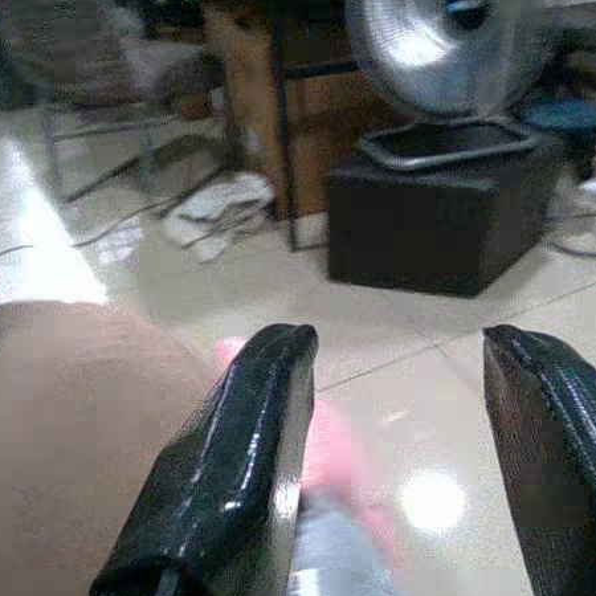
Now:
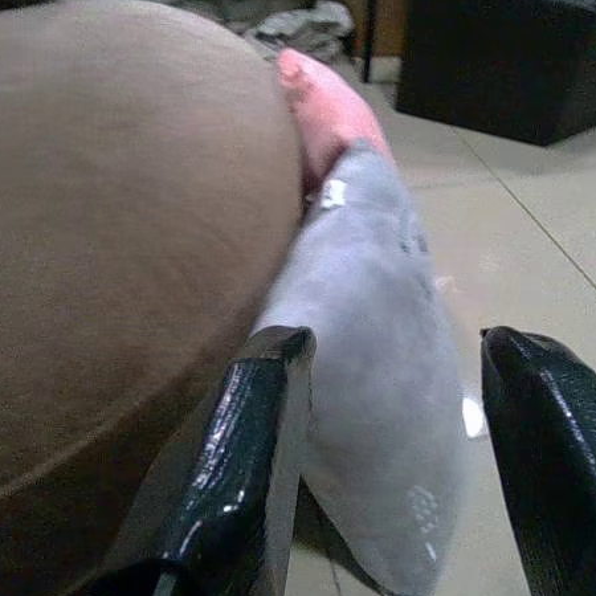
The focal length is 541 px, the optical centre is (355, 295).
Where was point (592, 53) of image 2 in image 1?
[497, 221]
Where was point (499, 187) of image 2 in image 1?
[438, 357]
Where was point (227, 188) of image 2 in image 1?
out of view
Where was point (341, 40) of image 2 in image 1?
[264, 209]
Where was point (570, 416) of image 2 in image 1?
on the gripper
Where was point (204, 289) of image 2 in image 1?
out of view
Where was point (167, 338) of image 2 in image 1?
out of view
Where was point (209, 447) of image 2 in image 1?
on the gripper
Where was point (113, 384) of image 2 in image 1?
out of view
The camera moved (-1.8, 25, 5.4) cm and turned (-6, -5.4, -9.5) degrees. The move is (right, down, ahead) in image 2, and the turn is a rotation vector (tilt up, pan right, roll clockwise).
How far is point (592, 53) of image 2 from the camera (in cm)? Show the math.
In image 1: (497, 221)
Lens distortion: small
With the camera's turn undone = (497, 221) rotated by (6, 5.4, 9.5) degrees = (572, 189)
Disparity in y = 189 − 53 = 136 px
Pixels from centre = 189 − 295 = -106 px
Depth = (focal length × move down − pixels from centre × move ahead) / disparity = (541 × 25 − (-106) × 5.4) / 136 = (13525 − (-572.4)) / 136 = 14097.4 / 136 = 103.7 cm
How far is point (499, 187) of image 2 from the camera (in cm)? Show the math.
In image 1: (438, 357)
Lens distortion: small
With the camera's turn undone = (438, 357) rotated by (6, 5.4, 9.5) degrees = (483, 318)
Disparity in y = 318 − 187 = 131 px
Pixels from centre = 318 − 295 = 23 px
Depth = (focal length × move down − pixels from centre × move ahead) / disparity = (541 × 25 − 23 × 5.4) / 131 = (13525 − 124.2) / 131 = 13400.8 / 131 = 102.3 cm
